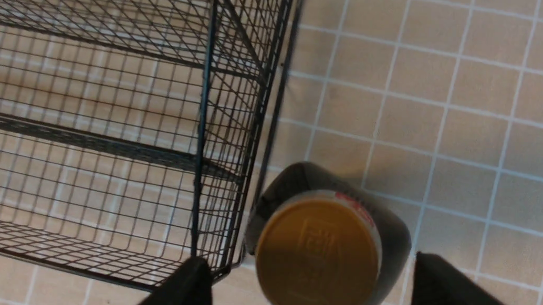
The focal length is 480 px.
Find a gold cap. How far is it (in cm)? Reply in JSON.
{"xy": [317, 261], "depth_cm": 12.5}
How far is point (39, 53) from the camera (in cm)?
40.4
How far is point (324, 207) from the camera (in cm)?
12.6
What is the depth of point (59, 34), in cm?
40.2
